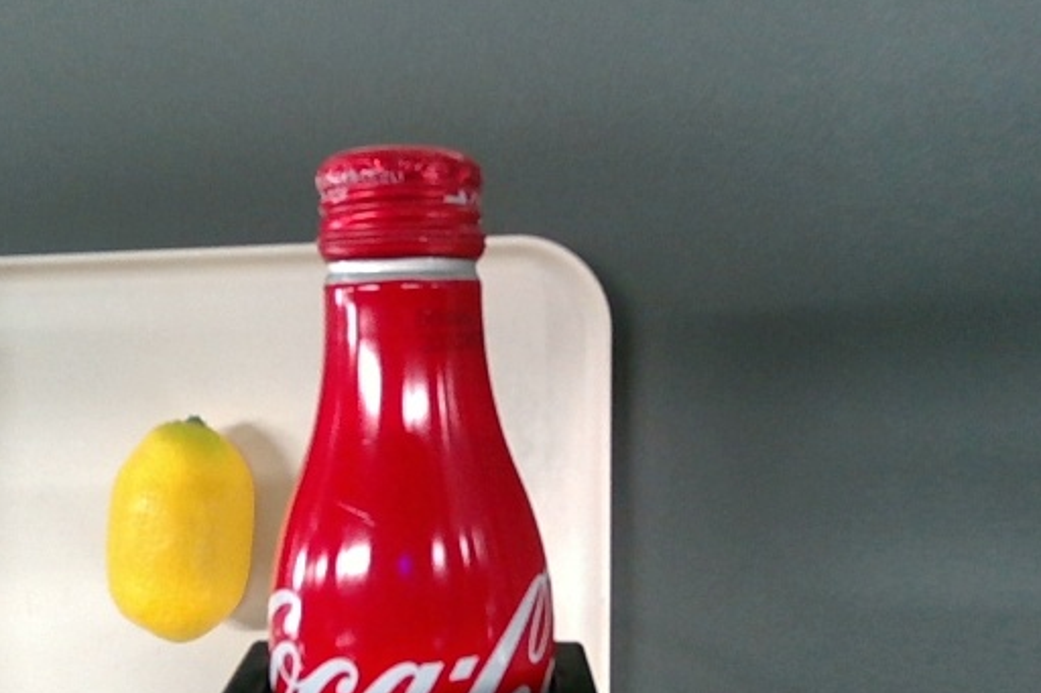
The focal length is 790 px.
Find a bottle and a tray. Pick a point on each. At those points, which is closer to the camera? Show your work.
Bottle: pixel (409, 639), depth ≈ 11.5 cm
Tray: pixel (15, 370), depth ≈ 34.1 cm
Comparison: 11.5 < 34.1
Closer to the camera: bottle
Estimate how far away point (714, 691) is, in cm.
29.3
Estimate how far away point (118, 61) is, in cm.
33.0
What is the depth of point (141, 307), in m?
0.330
